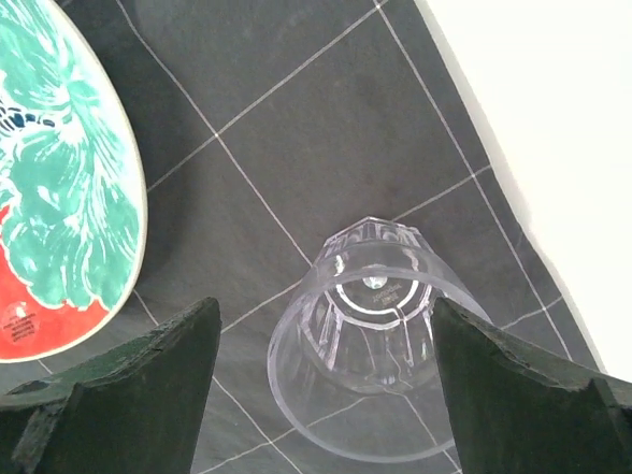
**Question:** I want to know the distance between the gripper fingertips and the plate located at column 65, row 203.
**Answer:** about 16.0 cm

